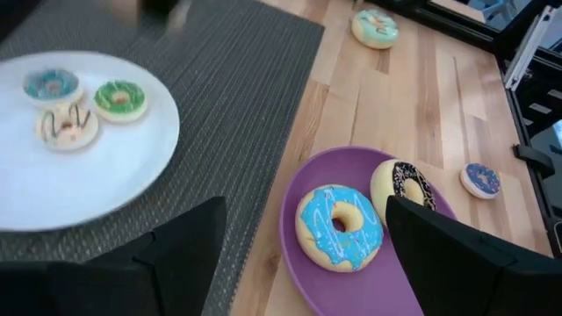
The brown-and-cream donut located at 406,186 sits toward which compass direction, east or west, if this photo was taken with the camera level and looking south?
west
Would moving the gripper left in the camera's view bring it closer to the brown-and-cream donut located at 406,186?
no
